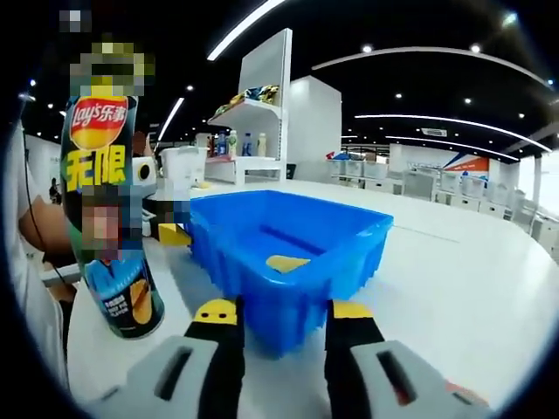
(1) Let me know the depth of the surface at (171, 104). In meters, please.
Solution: roughly 3.504m
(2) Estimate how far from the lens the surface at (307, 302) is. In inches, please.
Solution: roughly 3.5in
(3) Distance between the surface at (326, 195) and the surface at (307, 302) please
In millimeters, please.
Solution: roughly 688mm
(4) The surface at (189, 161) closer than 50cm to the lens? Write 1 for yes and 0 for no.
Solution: 0
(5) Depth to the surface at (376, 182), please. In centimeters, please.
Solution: roughly 219.3cm
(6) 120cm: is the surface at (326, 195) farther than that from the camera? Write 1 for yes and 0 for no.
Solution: 0
